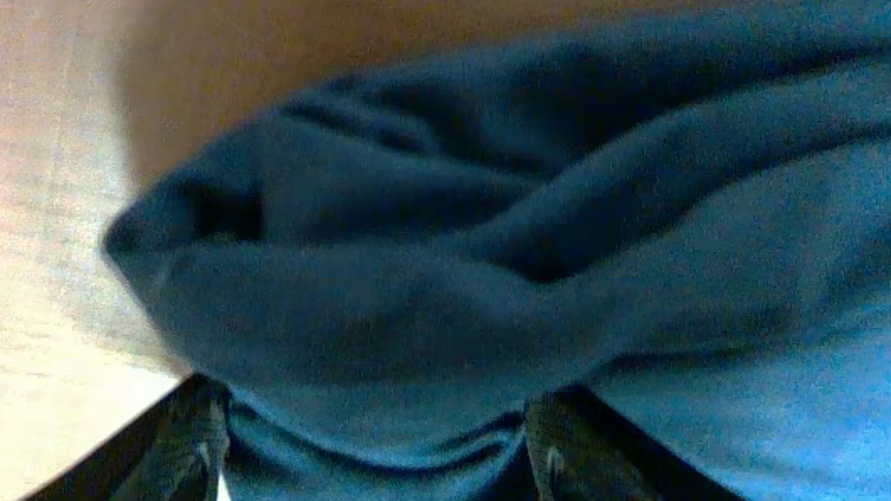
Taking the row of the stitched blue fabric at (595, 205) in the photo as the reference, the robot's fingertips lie below it.
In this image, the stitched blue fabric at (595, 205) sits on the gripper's right.
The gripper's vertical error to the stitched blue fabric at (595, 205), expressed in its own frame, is 0.031 m up.
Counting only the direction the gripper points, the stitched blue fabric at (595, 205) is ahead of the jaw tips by 0.012 m.
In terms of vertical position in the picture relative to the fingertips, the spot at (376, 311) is further up.
